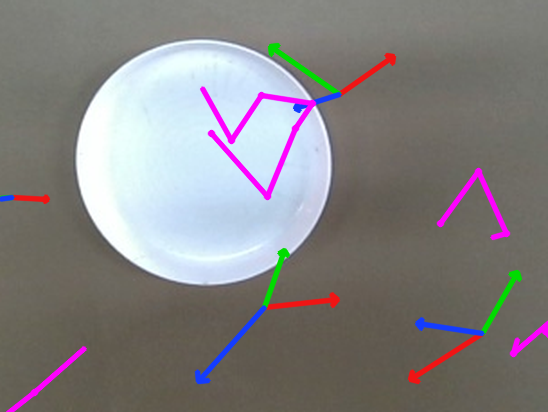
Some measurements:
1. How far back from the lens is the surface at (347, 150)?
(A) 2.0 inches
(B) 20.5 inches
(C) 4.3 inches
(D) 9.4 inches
B
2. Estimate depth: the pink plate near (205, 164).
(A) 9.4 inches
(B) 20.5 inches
B
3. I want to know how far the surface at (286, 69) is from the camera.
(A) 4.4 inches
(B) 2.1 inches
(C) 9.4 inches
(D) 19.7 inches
D
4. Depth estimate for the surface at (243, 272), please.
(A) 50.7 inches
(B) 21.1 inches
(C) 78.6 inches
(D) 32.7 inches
B
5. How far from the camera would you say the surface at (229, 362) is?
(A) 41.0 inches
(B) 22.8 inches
B
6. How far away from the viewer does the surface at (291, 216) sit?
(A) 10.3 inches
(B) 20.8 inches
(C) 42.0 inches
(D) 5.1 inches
B
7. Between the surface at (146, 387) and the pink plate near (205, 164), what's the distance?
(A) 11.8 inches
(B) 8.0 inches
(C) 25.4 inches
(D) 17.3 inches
B
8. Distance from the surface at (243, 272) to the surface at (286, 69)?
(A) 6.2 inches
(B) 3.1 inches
A
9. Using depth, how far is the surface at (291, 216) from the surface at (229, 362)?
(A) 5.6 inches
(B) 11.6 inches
A
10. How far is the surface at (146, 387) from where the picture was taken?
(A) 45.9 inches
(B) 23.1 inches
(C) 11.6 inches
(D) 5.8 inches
B
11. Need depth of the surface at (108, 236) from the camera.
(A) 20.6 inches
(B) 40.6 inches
A
